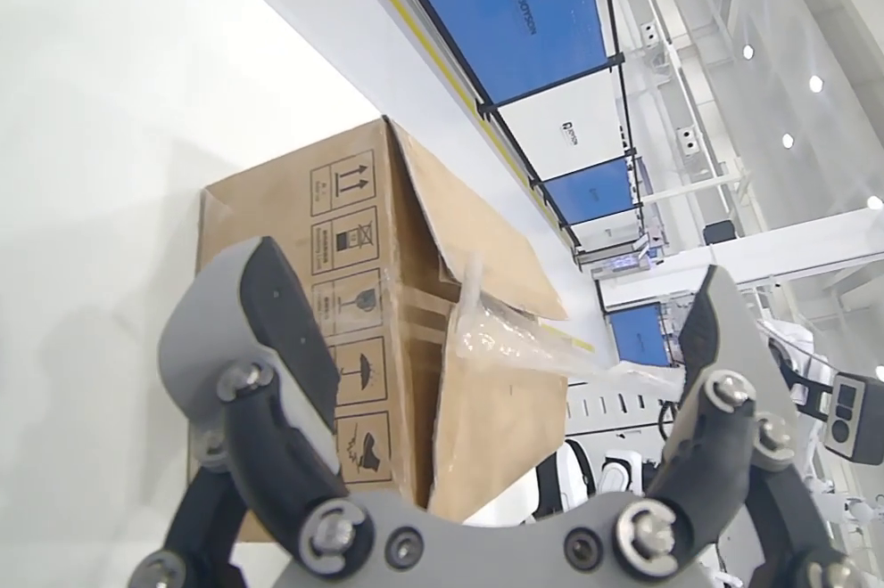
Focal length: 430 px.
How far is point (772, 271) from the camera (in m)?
6.179
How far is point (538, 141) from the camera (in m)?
3.861
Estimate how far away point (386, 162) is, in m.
0.255
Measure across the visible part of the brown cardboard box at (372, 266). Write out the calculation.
Actual span ~ 28.1 cm
Endpoints: (294, 152), (516, 478)
Span in pixels = sqrt((516 - 294)**2 + (478 - 152)**2) = 394 px
